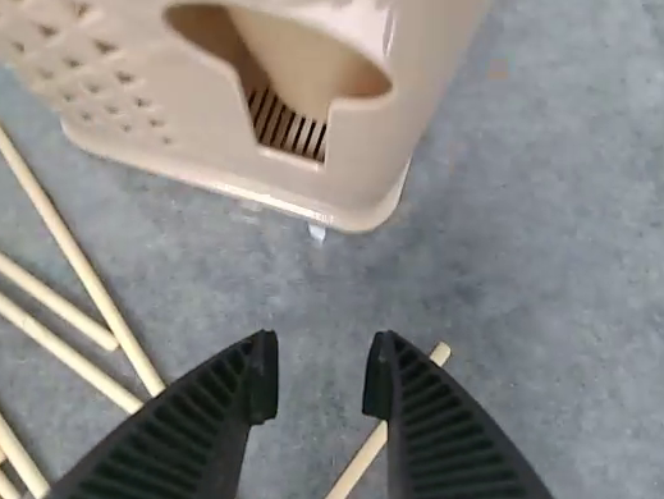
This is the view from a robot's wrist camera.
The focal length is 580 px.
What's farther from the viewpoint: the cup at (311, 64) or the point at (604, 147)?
the point at (604, 147)

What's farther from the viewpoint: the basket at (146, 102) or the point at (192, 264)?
the point at (192, 264)

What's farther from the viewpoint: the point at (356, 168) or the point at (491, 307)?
the point at (491, 307)

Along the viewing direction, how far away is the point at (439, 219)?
24.2 centimeters

